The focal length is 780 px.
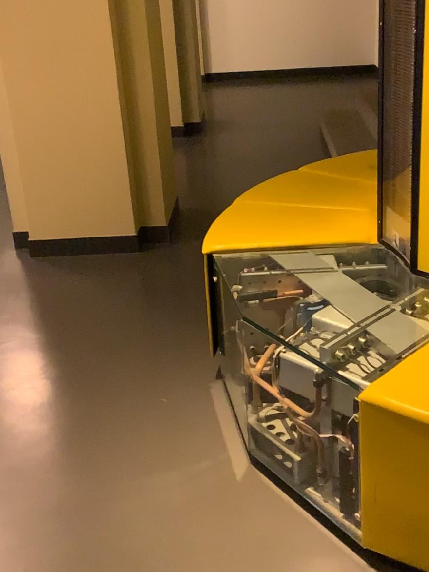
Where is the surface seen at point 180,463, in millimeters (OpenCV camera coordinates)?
(-99, 529, 2357)

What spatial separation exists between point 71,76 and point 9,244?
3.30 ft

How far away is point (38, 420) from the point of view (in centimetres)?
262

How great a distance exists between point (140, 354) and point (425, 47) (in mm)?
1578

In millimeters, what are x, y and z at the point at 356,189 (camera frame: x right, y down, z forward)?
(555, -376, 3000)

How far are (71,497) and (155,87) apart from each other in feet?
8.43

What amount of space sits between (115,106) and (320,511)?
230cm

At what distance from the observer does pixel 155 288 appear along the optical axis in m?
3.57

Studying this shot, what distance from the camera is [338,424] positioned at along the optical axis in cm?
195

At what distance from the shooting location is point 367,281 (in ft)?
7.57

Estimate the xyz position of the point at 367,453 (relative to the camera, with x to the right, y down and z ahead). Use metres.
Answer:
(0.35, 0.38, 1.77)

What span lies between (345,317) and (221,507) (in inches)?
24.3

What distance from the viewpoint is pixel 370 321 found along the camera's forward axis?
2.09 meters

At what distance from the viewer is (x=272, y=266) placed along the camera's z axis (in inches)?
99.6

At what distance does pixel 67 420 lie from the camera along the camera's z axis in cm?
261

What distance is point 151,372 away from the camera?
2.87 metres

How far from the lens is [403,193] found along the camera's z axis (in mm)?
2409
